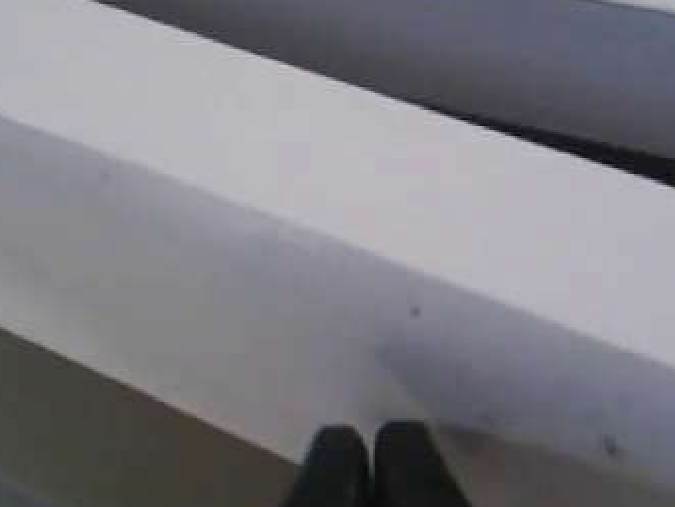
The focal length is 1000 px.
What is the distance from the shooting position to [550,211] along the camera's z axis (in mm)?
108

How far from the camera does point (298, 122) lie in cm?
12.0

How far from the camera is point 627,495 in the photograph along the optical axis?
11.1cm

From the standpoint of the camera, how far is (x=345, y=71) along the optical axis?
179 millimetres

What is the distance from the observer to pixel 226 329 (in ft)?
0.426

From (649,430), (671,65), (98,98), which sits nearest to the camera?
(649,430)

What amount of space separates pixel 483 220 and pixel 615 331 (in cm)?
1.9

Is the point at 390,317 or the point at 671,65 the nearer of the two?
the point at 390,317

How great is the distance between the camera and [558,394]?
10.6 cm

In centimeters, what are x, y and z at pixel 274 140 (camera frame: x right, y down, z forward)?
(-0.7, -1.3, 11.8)

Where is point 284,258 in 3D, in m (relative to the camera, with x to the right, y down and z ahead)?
(-0.006, 0.001, 0.115)

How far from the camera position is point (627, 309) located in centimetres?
10.0

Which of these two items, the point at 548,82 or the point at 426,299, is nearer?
the point at 426,299

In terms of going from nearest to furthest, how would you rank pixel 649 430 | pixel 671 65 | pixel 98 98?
pixel 649 430
pixel 98 98
pixel 671 65

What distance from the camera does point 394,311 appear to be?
0.111m

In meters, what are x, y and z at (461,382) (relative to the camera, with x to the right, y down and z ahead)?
(0.014, 0.014, 0.112)

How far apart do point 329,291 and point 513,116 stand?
7.1 centimetres

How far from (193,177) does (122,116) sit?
15 mm

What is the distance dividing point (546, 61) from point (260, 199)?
6.9cm

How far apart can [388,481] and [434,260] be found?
0.91 inches

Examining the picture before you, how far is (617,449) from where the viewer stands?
0.107 metres

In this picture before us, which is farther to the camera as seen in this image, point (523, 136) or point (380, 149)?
point (523, 136)
